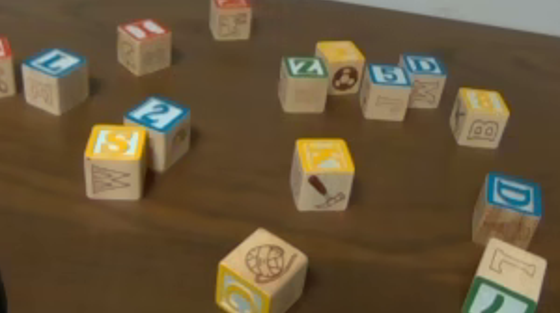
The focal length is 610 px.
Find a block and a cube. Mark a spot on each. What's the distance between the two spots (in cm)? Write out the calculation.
Block: pixel (262, 269), depth ≈ 27.6 cm
Cube: pixel (506, 284), depth ≈ 28.7 cm
Difference in the image plane ≈ 11.6 cm
Depth difference = 28.7 - 27.6 = 1.1 cm
Straight-line distance = √(difference in the image plane² + depth difference²) = √(11.6² + 1.1²) = 11.7 cm
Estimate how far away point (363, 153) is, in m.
0.41
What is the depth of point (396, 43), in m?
0.55
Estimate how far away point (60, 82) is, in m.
0.38
